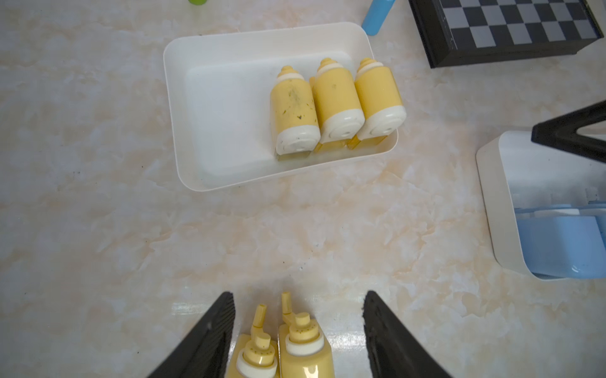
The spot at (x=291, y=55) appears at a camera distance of 32 cm.
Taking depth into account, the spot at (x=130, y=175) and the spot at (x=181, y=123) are 9 cm apart.
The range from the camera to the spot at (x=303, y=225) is 28 cm.
